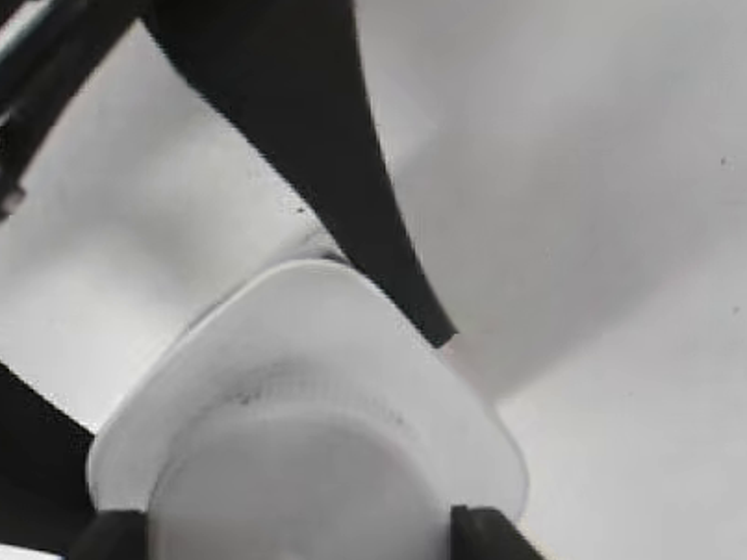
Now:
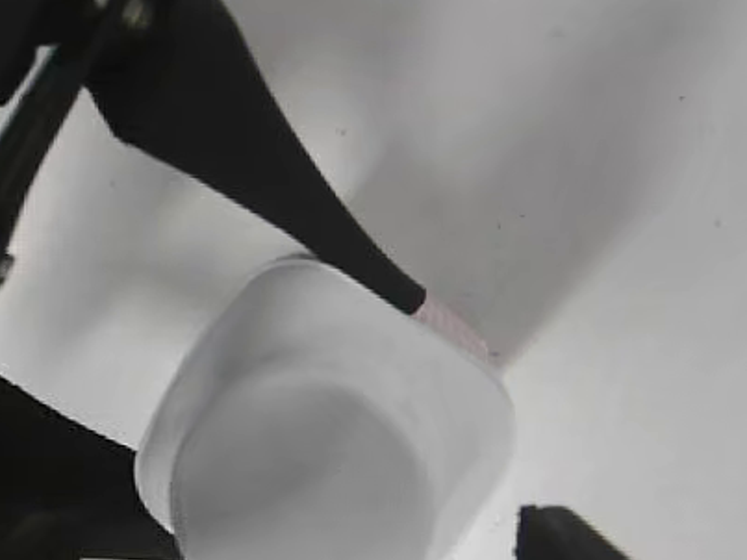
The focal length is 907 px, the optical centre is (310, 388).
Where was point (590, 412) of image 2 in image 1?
[549, 475]
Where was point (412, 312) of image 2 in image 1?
[439, 346]
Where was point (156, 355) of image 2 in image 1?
[112, 317]
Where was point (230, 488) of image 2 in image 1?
[224, 513]
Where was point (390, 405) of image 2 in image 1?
[422, 458]
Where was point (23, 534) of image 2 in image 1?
on the gripper
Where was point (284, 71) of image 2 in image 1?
hidden
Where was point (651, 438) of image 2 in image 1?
[602, 513]
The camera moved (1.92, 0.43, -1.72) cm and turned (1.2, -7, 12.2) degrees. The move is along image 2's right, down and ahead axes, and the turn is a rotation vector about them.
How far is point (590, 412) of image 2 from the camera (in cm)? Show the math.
In image 1: (549, 475)
Lens distortion: small
Without the rotation = (549, 475) rotated by (-1.2, 7, -12.2) degrees = (688, 431)
Parallax in x = 688 - 590 = 98 px
Pixels from centre = 688 - 310 = 378 px
Depth = (focal length * move right - pixels from centre * move ahead) / parallax = (907 * 1.92 - 378 * (-1.72)) / 98 = (1741.44 - (-650.16)) / 98 = 2391.6 / 98 = 24.4 cm
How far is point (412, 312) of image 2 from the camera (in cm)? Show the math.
In image 1: (439, 346)
Lens distortion: small
Without the rotation = (439, 346) rotated by (-1.2, 7, -12.2) degrees = (543, 325)
Parallax in x = 543 - 412 = 131 px
Pixels from centre = 543 - 310 = 233 px
Depth = (focal length * move right - pixels from centre * move ahead) / parallax = (907 * 1.92 - 233 * (-1.72)) / 131 = (1741.44 - (-400.76)) / 131 = 2142.2 / 131 = 16.4 cm
